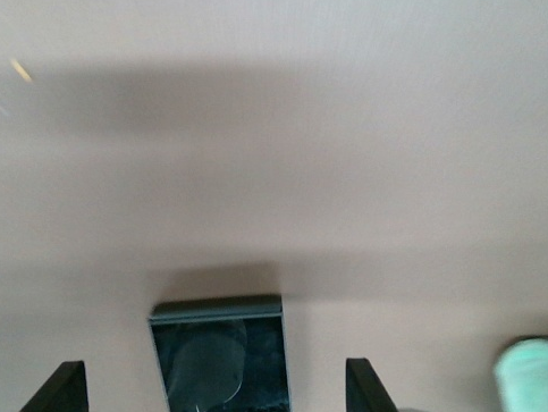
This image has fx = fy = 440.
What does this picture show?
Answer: A dark, glossy rectangular object lies on a plain pale surface between two black gripper fingers, with part of a pale green object at the lower right.
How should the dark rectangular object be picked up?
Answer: Grip it gently by its sides.
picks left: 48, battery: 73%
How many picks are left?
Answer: There are 48 picks left.
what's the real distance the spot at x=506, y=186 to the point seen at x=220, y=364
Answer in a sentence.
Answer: The point seen at x=220, y=364 lies at a distance from the spot at x=506, y=186 of about 175 millimeters.
